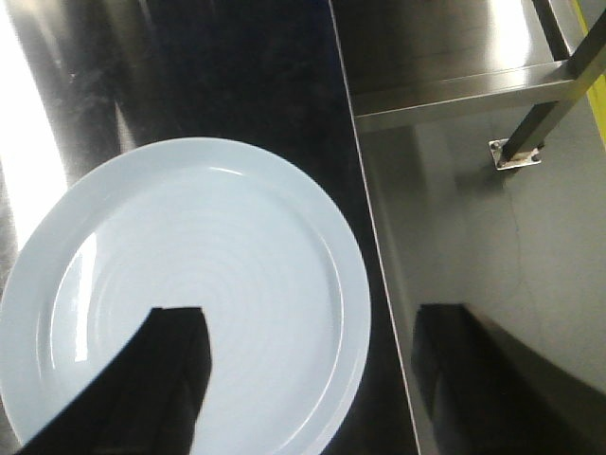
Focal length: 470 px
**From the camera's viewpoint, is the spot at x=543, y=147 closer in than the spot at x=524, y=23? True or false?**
false

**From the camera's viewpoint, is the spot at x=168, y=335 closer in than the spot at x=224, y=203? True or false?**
true

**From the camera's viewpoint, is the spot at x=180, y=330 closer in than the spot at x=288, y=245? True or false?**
true

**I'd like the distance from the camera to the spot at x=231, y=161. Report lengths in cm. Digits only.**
26.1

